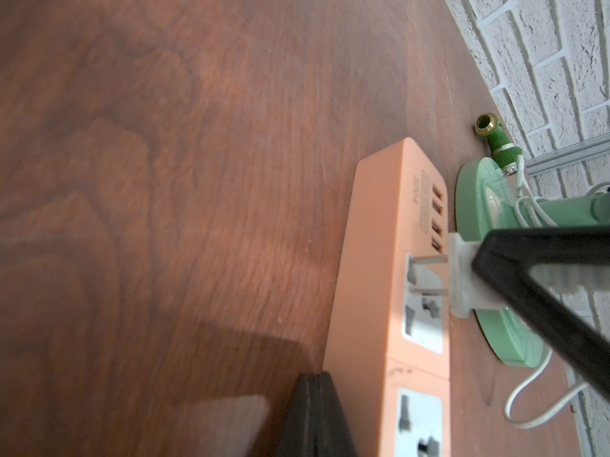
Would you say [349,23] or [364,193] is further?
[349,23]

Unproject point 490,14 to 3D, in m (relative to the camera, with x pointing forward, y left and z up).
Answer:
(0.402, -0.298, 0.321)

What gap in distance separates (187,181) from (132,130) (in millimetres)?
19

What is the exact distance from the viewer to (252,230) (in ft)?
0.306

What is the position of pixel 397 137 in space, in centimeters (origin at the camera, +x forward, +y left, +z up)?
(18.2, -6.7, 6.1)

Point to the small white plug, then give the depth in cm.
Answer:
[461,272], 9.4 cm

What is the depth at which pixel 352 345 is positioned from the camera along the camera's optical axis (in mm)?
92

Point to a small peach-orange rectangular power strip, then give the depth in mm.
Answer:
(381, 256), 101 mm

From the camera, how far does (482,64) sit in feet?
1.523

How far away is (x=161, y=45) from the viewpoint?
86mm

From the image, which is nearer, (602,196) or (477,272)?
(477,272)

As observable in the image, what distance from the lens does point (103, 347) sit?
63 mm

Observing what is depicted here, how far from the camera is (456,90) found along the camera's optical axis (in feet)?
1.027

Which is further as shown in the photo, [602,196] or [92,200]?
[602,196]

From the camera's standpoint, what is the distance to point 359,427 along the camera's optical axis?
77 mm

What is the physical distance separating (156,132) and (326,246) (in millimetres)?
74

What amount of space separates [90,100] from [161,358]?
2.62 inches

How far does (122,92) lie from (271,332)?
8.3cm

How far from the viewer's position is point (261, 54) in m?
0.113
